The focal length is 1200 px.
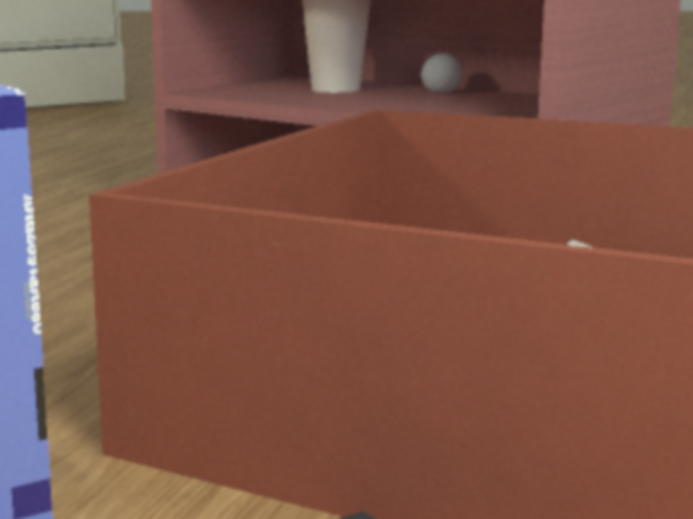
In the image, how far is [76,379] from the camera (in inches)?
34.60

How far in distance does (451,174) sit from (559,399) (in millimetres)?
446

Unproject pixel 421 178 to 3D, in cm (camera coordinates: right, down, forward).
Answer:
(6.3, -6.9, 103.8)

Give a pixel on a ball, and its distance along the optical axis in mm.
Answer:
[441, 74], 1217 mm

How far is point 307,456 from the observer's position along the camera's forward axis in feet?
2.226

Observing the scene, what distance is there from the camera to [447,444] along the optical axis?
25.05 inches

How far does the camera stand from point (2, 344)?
31.6 cm

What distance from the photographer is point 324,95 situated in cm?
123.7

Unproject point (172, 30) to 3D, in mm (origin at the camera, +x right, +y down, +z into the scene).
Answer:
(-184, -243, 1261)

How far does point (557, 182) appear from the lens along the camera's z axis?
987 millimetres

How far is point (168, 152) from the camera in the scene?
1.286 meters

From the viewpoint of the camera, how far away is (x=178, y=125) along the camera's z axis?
129.1 centimetres
